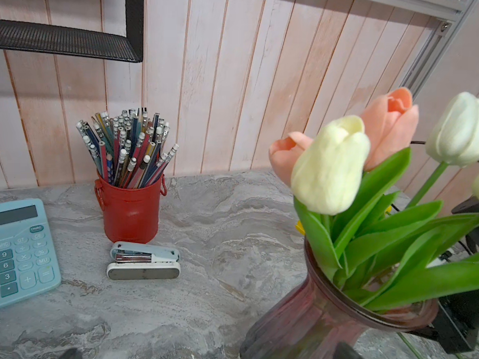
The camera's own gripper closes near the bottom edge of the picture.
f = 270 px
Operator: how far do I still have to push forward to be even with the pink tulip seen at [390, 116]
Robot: 8.2 centimetres
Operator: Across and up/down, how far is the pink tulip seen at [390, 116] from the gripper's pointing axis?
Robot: 9.4 centimetres right, then 6.2 centimetres up
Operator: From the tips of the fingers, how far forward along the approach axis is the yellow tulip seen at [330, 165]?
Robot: 5.7 centimetres
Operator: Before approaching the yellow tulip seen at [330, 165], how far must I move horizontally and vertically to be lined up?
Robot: 5.6 centimetres right, then 4.5 centimetres up
